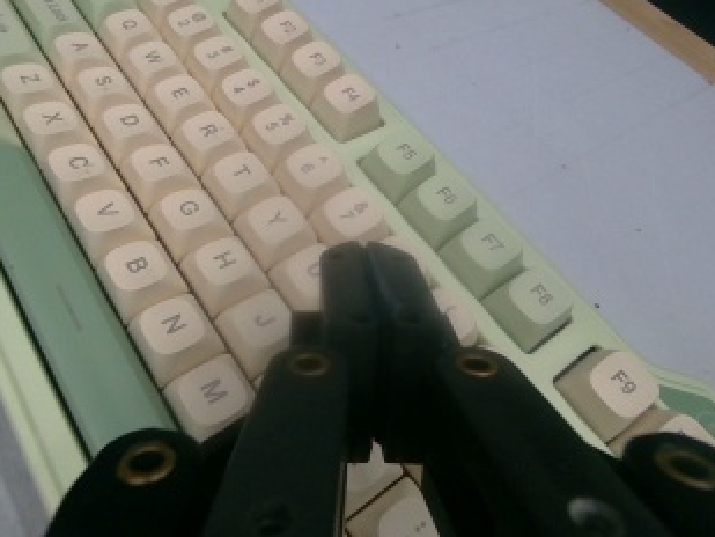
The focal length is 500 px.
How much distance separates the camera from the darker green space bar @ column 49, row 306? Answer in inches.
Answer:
about 4.3 in
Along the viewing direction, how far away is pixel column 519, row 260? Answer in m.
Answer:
about 0.141 m
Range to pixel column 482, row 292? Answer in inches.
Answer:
about 5.5 in
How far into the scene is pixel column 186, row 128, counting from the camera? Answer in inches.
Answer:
about 5.8 in
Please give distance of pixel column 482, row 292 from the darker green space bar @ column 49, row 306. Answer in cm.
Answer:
about 10.9 cm
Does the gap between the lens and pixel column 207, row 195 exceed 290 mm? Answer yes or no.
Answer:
no
